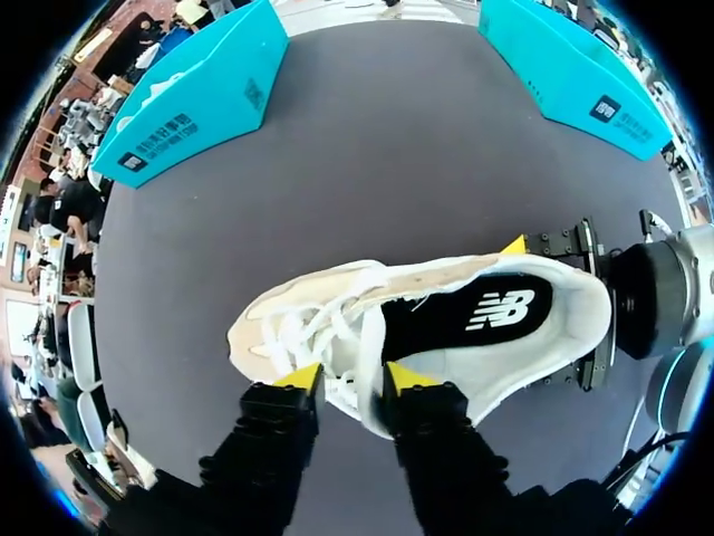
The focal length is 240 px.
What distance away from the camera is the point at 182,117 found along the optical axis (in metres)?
0.20

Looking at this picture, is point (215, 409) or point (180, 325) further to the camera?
point (180, 325)

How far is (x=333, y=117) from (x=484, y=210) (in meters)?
0.21

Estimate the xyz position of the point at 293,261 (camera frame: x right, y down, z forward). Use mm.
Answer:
(-61, -12, 231)

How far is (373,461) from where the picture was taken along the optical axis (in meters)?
0.19

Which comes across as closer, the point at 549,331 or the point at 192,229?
the point at 549,331

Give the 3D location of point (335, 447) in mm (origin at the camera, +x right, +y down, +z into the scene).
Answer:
(-21, 184, 201)

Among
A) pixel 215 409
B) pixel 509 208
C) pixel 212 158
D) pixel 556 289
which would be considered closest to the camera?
pixel 556 289

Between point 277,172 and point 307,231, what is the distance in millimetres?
89

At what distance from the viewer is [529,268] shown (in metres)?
0.12

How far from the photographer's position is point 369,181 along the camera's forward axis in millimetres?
227

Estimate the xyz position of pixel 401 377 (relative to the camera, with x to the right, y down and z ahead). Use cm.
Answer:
(2.1, 4.6, 9.7)

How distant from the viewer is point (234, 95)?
19.9 centimetres

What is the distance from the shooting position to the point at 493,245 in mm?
199

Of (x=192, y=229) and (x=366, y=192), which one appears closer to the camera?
(x=366, y=192)

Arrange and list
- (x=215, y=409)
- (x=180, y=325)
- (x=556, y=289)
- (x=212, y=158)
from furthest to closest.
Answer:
(x=212, y=158), (x=180, y=325), (x=215, y=409), (x=556, y=289)

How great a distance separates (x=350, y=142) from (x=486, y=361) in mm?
254

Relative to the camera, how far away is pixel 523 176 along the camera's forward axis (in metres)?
0.20

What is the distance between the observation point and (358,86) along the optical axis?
248 mm

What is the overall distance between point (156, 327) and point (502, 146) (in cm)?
53.4

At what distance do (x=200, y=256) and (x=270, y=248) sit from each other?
0.11 m

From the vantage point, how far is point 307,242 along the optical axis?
0.757 feet

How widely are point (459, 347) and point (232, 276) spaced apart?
23.9 centimetres
